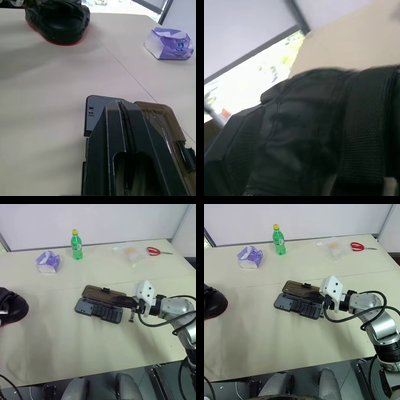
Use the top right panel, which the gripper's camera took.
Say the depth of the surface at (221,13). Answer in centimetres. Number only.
74.2
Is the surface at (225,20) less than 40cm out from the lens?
no
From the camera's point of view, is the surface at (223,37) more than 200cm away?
no
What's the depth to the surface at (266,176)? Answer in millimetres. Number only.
120
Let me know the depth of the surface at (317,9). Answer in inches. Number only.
27.4
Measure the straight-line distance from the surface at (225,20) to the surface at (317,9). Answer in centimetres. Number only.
43.5
